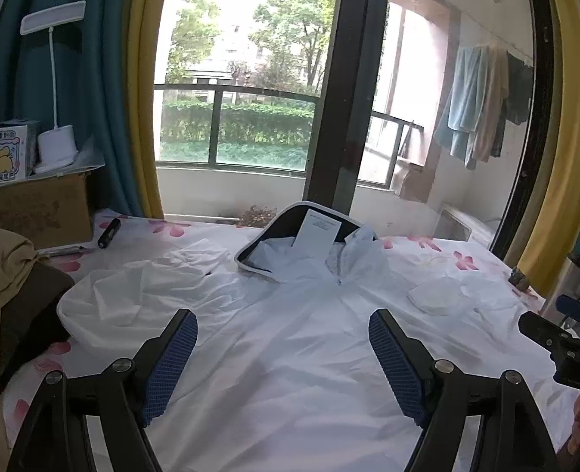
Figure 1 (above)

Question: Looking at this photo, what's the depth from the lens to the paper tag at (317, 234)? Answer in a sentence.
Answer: That's 452 millimeters.

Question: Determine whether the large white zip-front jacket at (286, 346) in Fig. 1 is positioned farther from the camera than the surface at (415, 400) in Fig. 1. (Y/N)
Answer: Y.

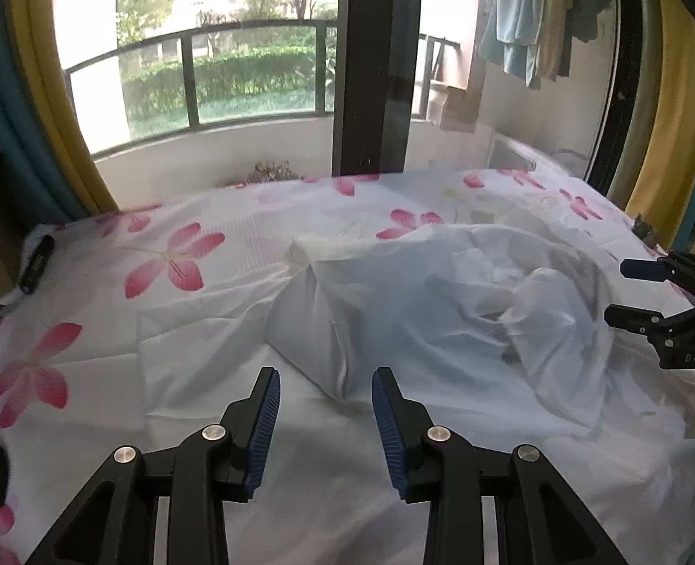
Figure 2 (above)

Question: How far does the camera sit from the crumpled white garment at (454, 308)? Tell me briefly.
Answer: About 192 millimeters.

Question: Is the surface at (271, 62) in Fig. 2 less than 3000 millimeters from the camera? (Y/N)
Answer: Y.

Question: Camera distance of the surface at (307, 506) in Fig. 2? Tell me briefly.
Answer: Roughly 109 millimeters from the viewpoint.

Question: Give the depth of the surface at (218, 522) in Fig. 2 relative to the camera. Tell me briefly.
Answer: About 48 millimeters.

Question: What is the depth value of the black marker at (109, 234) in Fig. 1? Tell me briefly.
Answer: 394 millimeters from the camera.

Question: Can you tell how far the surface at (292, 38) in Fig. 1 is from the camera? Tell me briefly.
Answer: Maybe 1580 millimeters.

